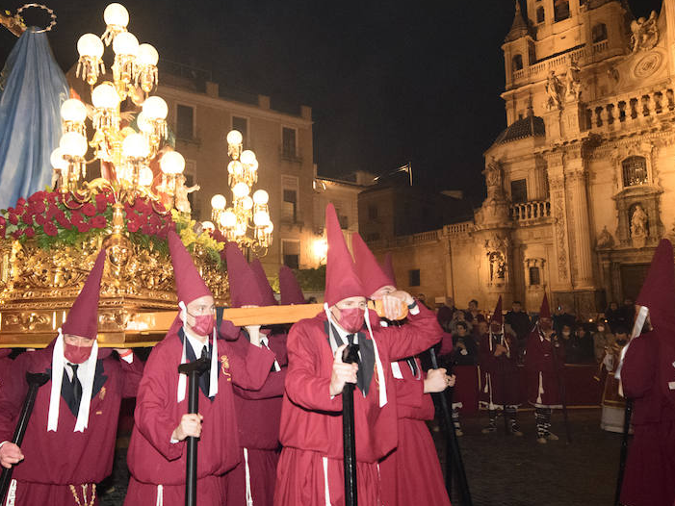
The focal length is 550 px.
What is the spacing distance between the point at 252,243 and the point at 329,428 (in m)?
7.34

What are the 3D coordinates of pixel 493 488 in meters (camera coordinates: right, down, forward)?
(2.02, 3.21, 8.00)

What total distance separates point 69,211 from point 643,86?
3018 cm

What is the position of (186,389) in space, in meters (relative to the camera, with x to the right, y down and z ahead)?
(-1.02, 0.91, 3.55)

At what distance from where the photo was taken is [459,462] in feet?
13.4

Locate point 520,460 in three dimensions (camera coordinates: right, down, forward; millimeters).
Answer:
(2863, 3406, 9729)

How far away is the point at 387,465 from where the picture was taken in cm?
409

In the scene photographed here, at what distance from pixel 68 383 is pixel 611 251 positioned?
2843cm

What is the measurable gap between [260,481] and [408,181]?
4352 cm

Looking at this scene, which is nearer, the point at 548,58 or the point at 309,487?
the point at 309,487

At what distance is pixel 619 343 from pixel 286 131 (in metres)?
24.1

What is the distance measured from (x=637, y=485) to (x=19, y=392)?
5.40 m

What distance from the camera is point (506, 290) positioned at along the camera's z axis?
1233 inches

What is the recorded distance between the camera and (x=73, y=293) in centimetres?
515

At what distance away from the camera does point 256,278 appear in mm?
5746

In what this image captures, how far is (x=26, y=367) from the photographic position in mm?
3927

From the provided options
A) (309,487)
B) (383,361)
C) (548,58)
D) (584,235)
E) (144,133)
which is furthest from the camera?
(548,58)

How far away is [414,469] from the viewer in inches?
163

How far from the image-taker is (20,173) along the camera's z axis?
7114 millimetres

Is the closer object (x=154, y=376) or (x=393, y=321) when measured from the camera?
(x=154, y=376)

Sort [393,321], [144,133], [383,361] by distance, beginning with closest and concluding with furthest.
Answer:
1. [383,361]
2. [393,321]
3. [144,133]

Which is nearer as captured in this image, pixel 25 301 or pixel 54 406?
pixel 54 406

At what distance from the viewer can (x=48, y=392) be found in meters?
3.44
